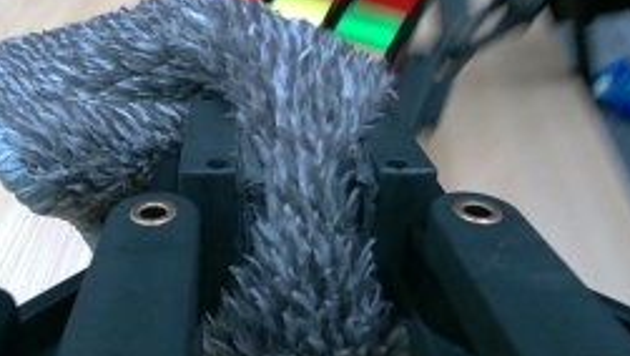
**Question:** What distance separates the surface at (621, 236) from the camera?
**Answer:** 11 inches

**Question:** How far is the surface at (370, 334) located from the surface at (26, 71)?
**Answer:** 3 inches

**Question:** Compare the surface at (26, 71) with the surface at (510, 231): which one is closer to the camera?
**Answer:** The surface at (510, 231)

